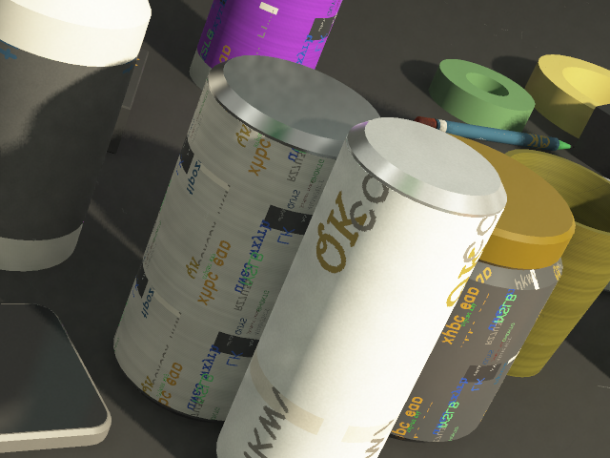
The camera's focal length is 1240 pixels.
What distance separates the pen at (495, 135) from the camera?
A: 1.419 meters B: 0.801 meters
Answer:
B
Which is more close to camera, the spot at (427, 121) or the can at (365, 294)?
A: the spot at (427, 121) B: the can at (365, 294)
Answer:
B
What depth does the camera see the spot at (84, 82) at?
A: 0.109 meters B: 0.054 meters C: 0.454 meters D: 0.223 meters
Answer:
C
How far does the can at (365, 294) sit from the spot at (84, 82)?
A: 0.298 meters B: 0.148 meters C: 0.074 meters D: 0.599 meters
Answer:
B
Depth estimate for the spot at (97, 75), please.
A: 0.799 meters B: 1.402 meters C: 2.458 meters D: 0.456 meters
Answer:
D
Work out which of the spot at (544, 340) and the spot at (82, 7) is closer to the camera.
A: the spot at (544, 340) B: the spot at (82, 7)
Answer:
B
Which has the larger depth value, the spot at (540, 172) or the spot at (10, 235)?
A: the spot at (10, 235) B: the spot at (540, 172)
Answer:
B
